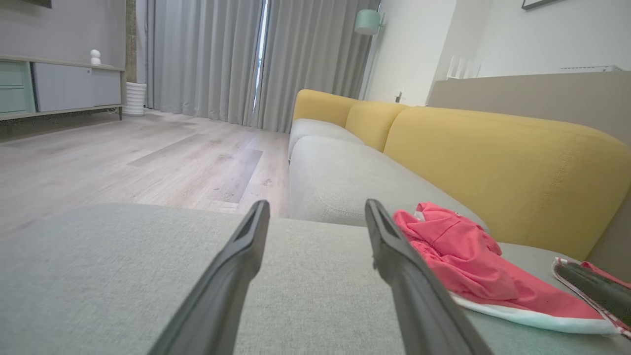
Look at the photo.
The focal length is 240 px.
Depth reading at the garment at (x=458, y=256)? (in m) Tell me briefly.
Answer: That's 0.31 metres.
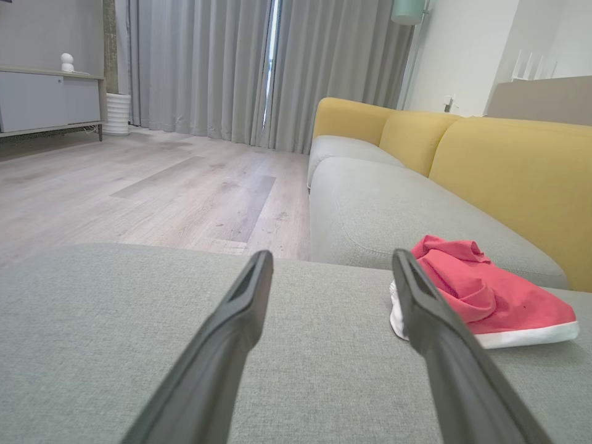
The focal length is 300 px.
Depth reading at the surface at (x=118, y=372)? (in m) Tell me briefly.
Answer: That's 0.23 metres.
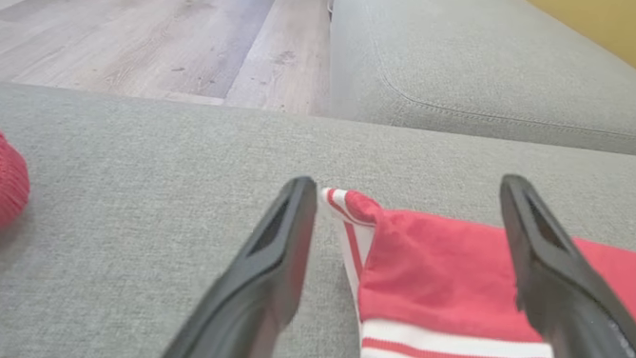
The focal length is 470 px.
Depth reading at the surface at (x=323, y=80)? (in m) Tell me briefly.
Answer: That's 1.41 metres.
